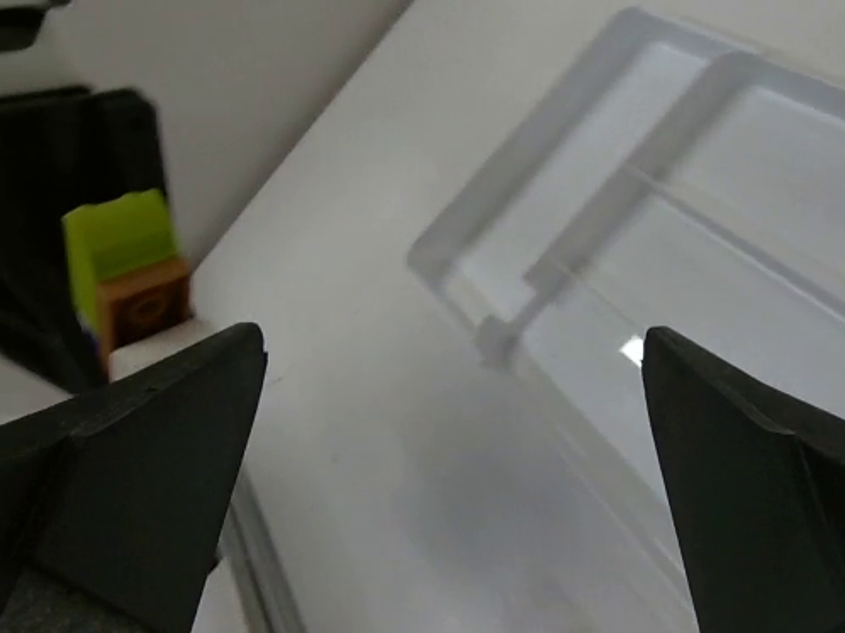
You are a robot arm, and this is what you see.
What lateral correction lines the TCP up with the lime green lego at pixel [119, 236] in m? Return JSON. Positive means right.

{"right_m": -0.119}

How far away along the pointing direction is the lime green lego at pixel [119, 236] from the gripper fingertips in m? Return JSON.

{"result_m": 0.070}

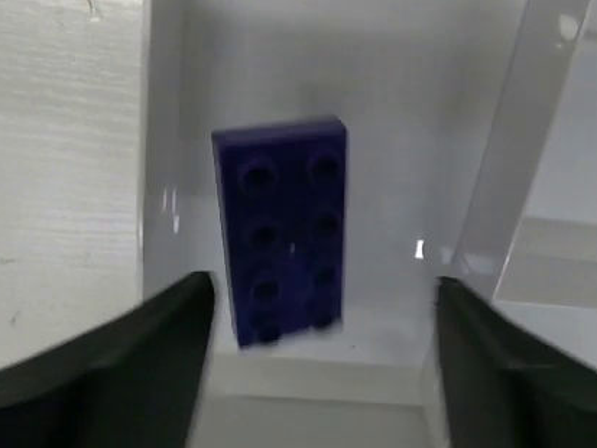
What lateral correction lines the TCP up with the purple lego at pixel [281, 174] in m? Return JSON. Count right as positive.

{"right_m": -0.008}

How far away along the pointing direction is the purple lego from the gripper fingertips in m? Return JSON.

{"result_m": 0.014}

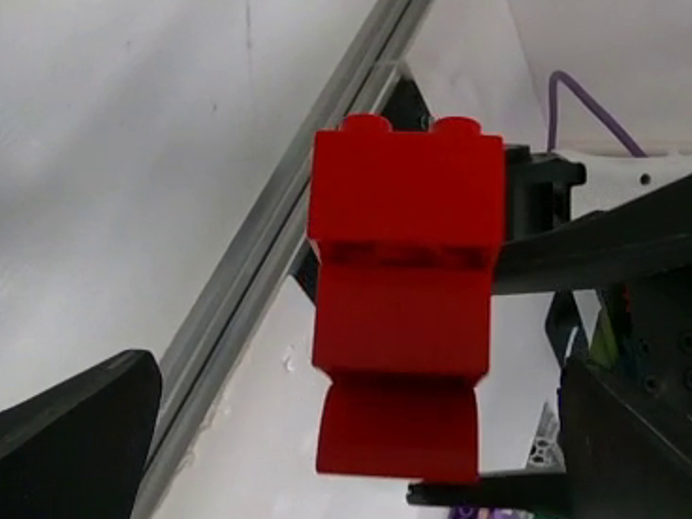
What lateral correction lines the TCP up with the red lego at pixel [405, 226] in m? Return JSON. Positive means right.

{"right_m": 0.011}

